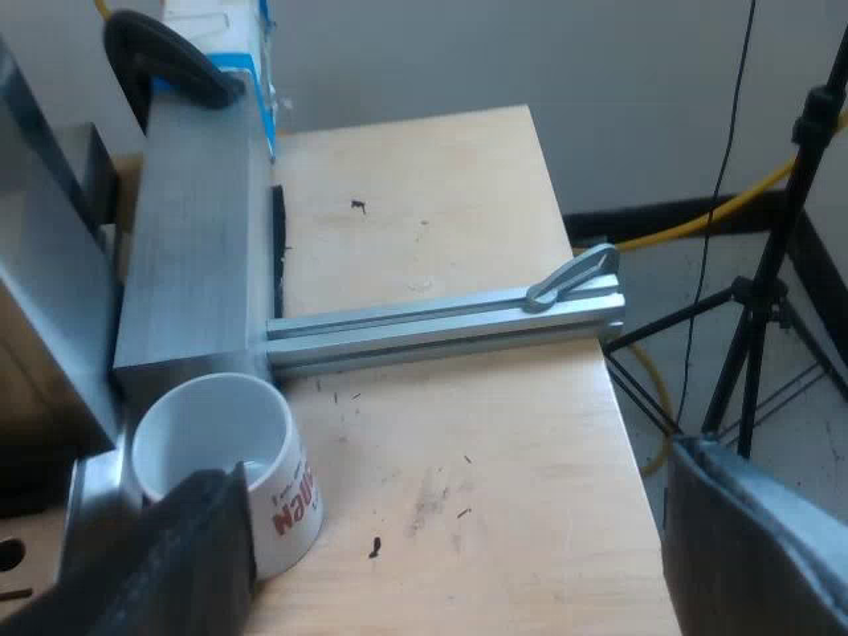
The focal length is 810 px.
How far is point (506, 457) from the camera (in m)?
0.498
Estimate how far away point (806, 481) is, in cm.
127.6
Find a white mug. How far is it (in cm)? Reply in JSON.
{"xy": [221, 420], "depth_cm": 44.8}
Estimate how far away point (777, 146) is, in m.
1.437
